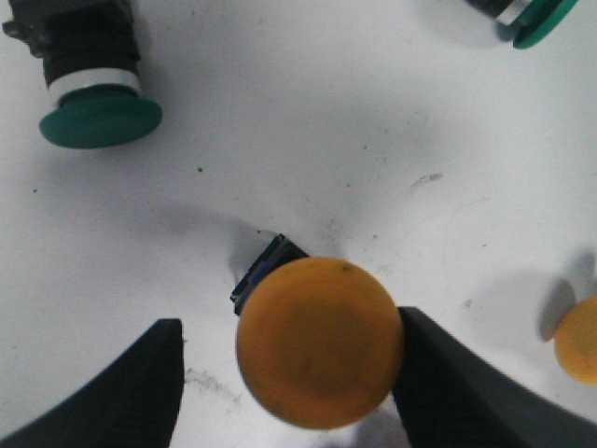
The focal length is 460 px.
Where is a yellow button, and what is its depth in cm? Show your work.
Location: (319, 343)
Endpoints: (281, 419), (343, 260)
Size in the image = sqrt((343 - 281)**2 + (419 - 260)**2) = 171 px
Actual size ~ 3.9 cm
Distance from the camera = focal length * actual size / size in the image = 460 * 3.9 / 171 = 10.5 cm
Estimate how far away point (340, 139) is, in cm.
18.7
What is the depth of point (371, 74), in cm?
18.8
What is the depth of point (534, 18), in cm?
16.7
